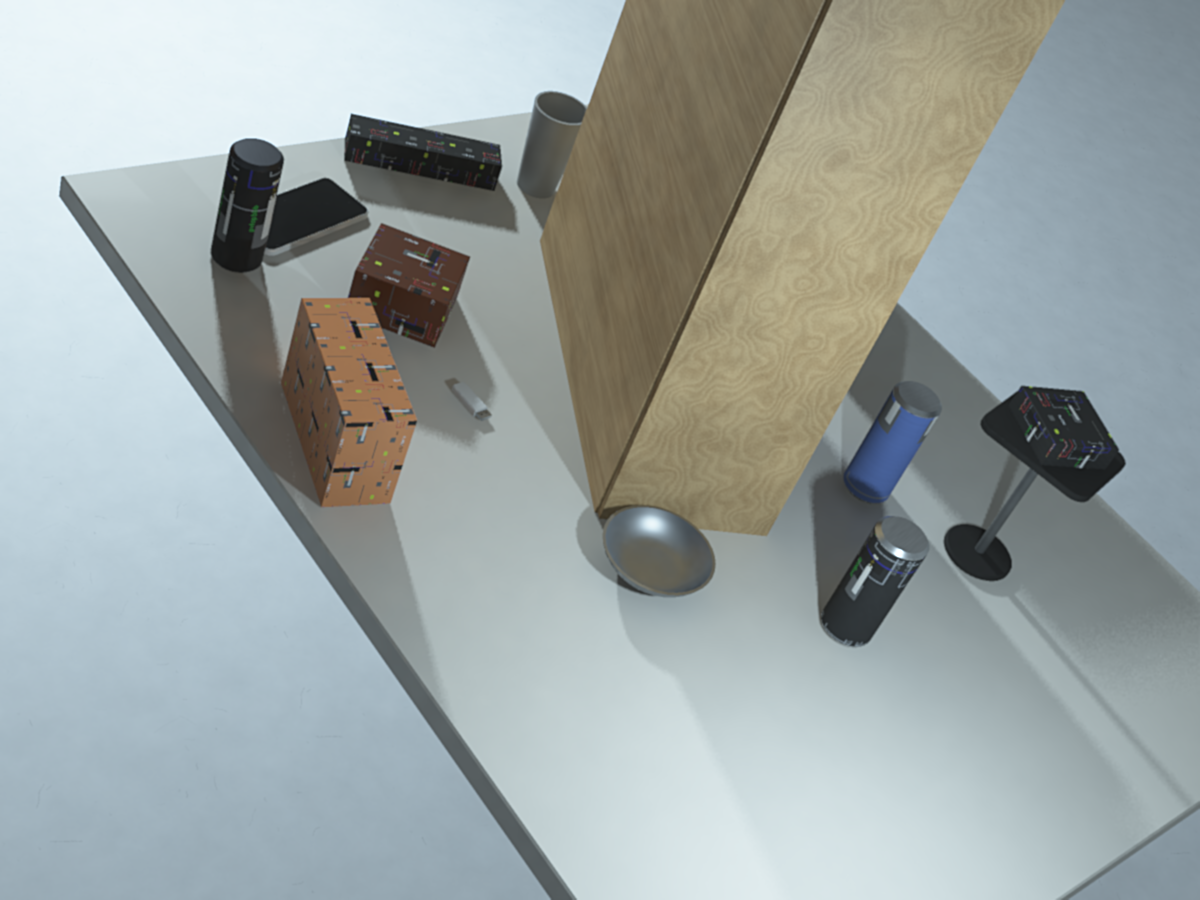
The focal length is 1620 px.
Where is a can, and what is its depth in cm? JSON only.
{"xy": [874, 581], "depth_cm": 146.8}
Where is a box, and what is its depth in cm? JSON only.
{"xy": [347, 402], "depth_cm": 139.6}
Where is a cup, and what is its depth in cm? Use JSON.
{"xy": [549, 142], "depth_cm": 184.7}
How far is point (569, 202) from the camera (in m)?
1.750
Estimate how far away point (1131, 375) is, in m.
3.661
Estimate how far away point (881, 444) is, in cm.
164.0
